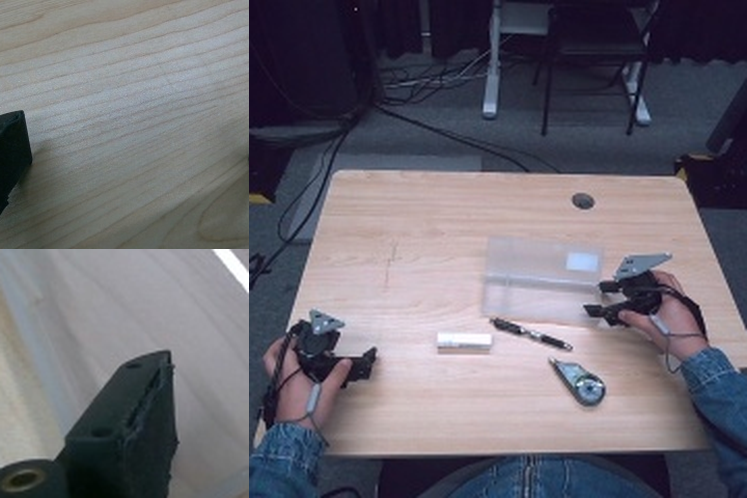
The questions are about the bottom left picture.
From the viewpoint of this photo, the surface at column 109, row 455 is 7 centimeters away.
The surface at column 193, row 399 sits 12 centimeters from the camera.
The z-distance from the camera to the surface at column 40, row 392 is 13 centimeters.
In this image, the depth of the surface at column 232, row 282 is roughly 13 centimeters.
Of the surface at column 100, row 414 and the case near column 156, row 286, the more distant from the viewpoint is the case near column 156, row 286.
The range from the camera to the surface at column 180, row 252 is 13 centimeters.
